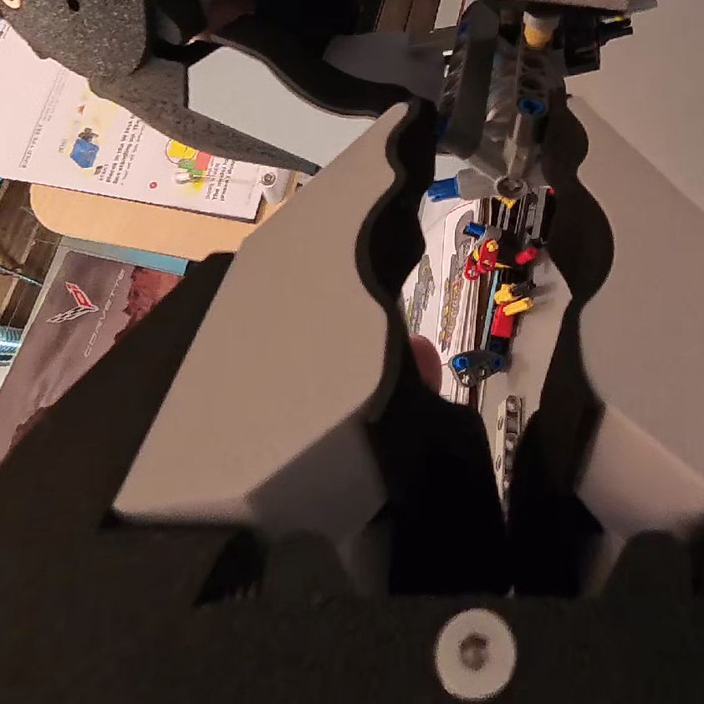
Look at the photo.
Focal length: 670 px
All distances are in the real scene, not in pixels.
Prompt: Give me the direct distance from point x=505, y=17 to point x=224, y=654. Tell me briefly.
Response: My estimate is 13.2 centimetres.

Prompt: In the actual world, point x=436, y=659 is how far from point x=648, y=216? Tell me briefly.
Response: roughly 6.6 centimetres

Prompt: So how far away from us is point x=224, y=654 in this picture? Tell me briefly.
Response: Its depth is about 5.9 centimetres.

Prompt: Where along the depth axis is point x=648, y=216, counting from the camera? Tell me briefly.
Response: Somewhere near 9.2 centimetres.

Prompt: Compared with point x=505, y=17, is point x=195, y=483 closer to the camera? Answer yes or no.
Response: Yes

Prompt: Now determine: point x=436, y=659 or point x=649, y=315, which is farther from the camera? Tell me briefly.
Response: I think point x=649, y=315.

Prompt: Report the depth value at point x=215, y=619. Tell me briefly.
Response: That's 6.1 centimetres.

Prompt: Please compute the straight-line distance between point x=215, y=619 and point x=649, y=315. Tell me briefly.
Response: I get 5.5 centimetres.

